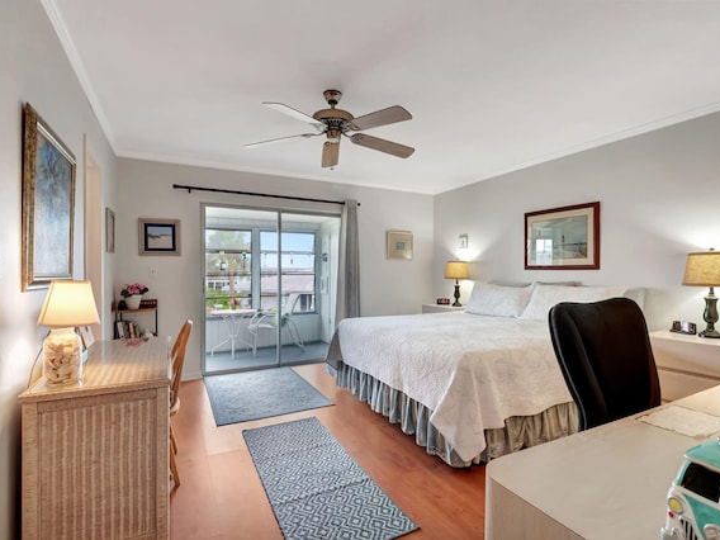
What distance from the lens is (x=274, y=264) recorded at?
16.0 feet

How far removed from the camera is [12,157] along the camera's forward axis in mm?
1368

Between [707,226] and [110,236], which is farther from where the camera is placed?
[110,236]

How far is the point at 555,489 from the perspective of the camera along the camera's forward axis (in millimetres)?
710

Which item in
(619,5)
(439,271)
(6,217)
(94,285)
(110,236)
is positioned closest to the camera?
(6,217)

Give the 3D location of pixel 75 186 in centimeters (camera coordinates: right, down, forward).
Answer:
(-164, -48, 217)

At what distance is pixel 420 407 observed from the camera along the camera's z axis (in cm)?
262

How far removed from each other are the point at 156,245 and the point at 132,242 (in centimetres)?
23

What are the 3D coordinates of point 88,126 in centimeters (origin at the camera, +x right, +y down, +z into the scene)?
(-192, -102, 265)

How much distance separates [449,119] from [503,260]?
2.21m

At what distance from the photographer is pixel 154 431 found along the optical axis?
156cm

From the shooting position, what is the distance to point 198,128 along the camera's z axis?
3.39 metres

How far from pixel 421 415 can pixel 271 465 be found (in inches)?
41.2

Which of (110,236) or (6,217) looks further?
(110,236)

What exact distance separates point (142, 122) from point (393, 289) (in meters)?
3.73

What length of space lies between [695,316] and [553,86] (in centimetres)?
220

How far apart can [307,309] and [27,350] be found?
3752mm

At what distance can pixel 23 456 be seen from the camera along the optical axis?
1352 mm

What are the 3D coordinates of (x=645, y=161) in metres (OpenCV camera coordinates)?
(2.56, -0.97, 3.35)

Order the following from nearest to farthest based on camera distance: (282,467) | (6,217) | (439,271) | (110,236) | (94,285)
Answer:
(6,217) → (282,467) → (94,285) → (110,236) → (439,271)

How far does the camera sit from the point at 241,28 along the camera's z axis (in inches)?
78.6

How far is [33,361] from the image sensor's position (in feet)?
5.16
